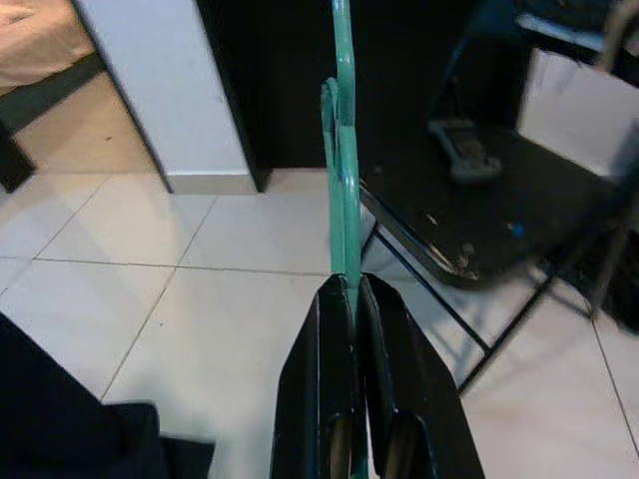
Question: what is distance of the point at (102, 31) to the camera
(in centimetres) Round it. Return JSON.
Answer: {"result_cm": 108}

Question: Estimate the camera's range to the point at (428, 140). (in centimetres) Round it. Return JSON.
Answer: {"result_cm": 83}

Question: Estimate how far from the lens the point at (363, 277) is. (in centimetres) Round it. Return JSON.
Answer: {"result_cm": 10}

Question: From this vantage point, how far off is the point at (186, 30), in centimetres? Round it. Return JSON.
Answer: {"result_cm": 103}

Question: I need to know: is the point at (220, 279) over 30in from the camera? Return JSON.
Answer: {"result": true}

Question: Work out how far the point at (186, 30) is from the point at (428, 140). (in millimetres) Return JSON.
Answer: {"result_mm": 683}

